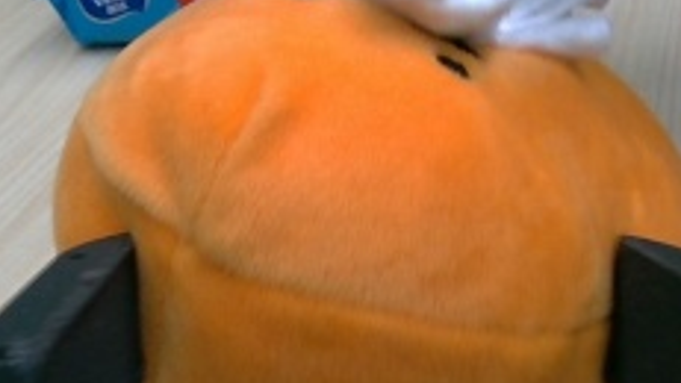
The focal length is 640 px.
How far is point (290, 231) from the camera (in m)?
0.071
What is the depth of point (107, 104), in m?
0.089
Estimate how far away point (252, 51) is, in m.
0.082
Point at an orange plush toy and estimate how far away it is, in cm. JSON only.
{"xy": [375, 181], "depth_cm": 7.3}
